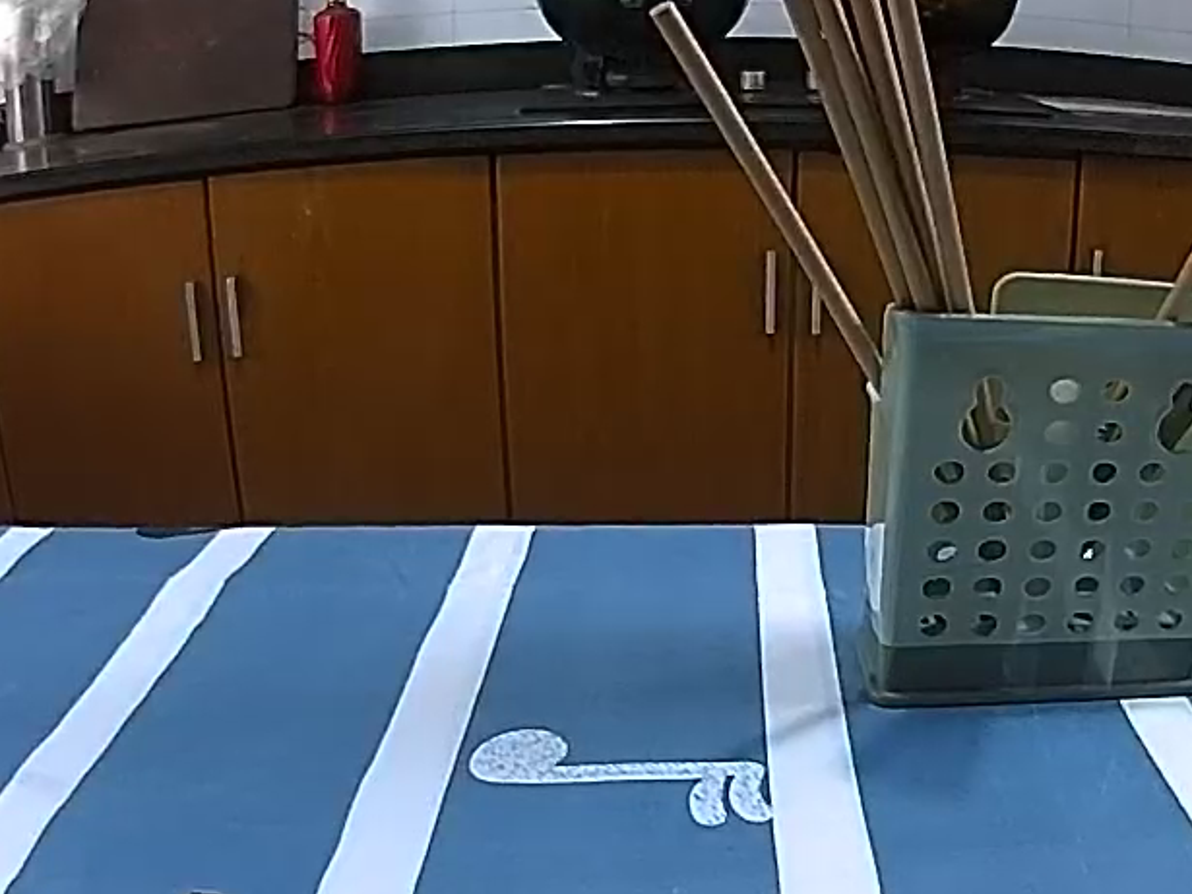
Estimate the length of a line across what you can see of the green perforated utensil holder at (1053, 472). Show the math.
True span: about 15.4 cm
Edges: (1053, 699), (1075, 277)
Span in pixels = sqrt((1075 - 1053)^2 + (699 - 277)^2) = 423 px
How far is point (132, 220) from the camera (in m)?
1.352
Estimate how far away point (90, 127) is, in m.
1.716
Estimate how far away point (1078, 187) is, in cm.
148.4
